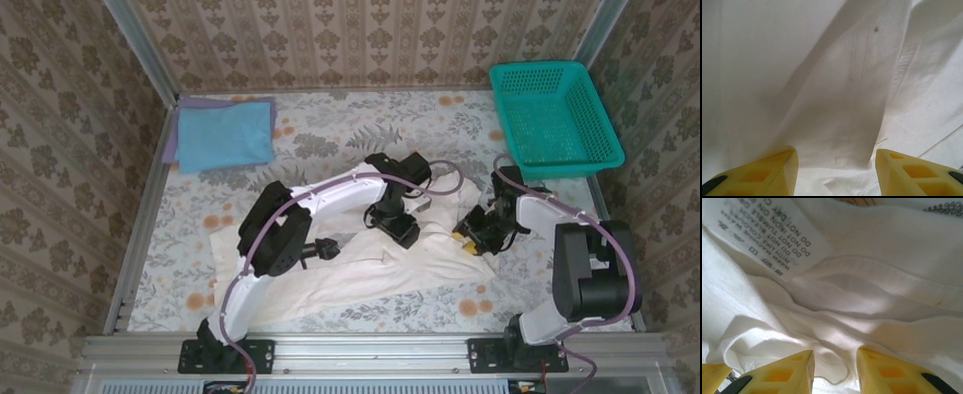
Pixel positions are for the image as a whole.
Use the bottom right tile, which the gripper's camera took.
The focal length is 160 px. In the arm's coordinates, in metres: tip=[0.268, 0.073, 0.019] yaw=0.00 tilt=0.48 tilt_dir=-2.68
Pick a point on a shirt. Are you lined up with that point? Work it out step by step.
Shirt: pixel (865, 300)
Going straight down, the gripper lands at: (835, 356)
Error right in the picture ≈ 0.011 m
Error up in the picture ≈ 0.038 m
Picture right, in the arm's axes = (cos(yaw), sin(yaw)) = (cos(0.00), sin(0.00)) = (1.000, 0.000)
Picture up, in the arm's axes = (-sin(yaw), cos(yaw)) = (0.000, 1.000)
Move = error right * picture right + error up * picture up = 0.011 * (1.000, 0.000) + 0.038 * (0.000, 1.000) = (0.011, 0.038) m
Goal = tip + move = (0.268, 0.073) + (0.011, 0.038) = (0.279, 0.111) m
Length of the move = sqrt(0.011^2 + 0.038^2) = 0.040 m
Lined up (within 0.02 m)? 0.040 >= 0.02, so no
